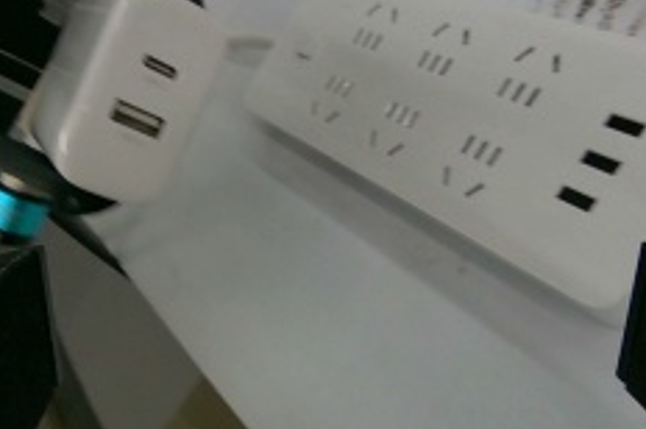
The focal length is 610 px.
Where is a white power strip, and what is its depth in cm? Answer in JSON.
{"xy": [569, 137], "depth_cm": 20.6}
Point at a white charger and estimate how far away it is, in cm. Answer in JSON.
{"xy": [115, 104], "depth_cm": 13.0}
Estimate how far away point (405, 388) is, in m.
0.25
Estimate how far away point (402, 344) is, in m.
0.26
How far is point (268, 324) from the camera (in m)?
0.30
